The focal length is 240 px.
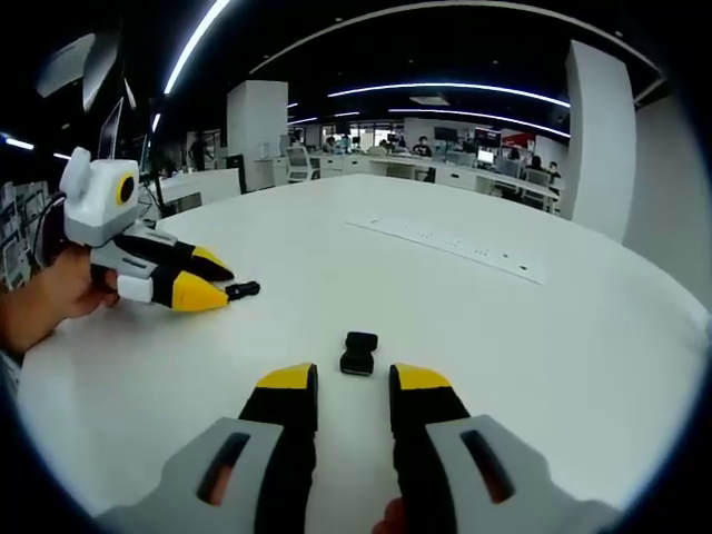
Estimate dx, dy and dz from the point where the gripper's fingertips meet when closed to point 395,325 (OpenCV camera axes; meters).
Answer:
(0.018, -0.012, 0.038)

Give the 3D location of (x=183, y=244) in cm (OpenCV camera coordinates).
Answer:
(-17.8, -2.3, 19.1)

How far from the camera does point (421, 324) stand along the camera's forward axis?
0.544ft

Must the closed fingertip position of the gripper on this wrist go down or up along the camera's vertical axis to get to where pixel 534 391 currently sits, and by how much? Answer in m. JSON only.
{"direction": "down", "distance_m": 0.025}

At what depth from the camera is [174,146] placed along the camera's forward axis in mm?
3773

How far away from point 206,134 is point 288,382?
642.2 cm

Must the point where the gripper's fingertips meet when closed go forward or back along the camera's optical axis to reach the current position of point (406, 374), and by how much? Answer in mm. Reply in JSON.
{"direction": "back", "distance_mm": 26}

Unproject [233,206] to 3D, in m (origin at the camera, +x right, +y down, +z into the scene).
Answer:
(-0.297, -0.145, 0.495)

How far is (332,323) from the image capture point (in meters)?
0.167

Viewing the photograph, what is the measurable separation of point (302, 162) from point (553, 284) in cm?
331.3

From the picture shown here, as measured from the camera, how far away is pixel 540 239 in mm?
331

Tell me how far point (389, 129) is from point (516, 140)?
3119mm

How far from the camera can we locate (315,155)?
304.2 cm

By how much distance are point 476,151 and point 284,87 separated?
4407 mm

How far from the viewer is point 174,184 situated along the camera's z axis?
4.772 feet

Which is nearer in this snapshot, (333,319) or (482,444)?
(482,444)

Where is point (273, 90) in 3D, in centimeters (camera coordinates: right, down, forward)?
(-171.0, -362.3, 357.1)

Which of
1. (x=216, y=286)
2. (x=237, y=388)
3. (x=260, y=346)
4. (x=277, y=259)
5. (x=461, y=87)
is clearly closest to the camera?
(x=237, y=388)

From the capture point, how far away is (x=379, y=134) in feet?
16.582

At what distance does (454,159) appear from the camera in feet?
12.497

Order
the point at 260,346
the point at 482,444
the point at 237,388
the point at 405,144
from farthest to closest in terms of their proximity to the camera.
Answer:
the point at 405,144 → the point at 260,346 → the point at 237,388 → the point at 482,444

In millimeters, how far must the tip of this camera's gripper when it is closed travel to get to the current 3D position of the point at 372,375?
10

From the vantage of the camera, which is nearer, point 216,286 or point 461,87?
point 216,286

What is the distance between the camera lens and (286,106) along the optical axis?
12.874ft

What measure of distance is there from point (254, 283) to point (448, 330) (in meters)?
0.170

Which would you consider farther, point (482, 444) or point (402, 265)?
point (402, 265)

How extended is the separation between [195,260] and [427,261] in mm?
248
